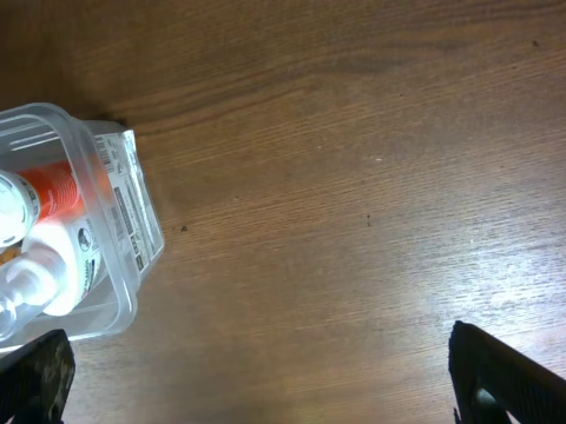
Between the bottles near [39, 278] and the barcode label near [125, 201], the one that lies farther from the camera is the barcode label.
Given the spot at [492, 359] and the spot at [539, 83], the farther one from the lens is the spot at [539, 83].
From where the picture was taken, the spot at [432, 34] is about 0.261 m away.
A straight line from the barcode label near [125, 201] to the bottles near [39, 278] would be 0.069 m long.
